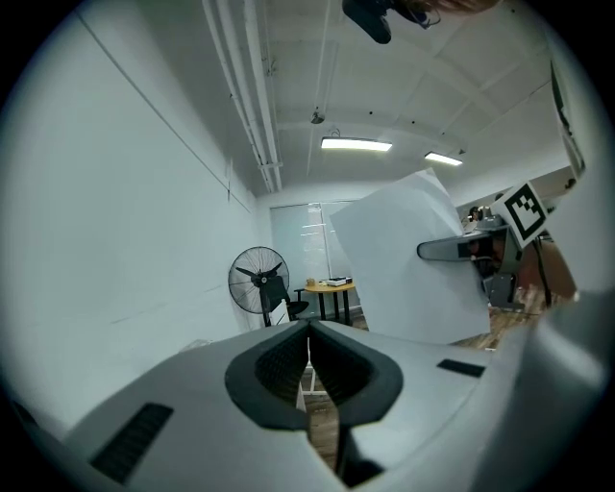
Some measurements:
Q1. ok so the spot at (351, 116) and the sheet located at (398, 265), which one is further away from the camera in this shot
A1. It's the spot at (351, 116).

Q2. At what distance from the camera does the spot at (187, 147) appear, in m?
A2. 0.780 m.

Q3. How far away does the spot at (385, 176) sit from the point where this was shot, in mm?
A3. Maybe 3216 mm.

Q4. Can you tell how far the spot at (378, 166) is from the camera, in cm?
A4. The depth is 321.8 cm.

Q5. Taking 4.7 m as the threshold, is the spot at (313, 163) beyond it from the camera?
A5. nope

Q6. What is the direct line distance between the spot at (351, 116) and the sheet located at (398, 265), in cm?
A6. I'd say 317.4 cm.

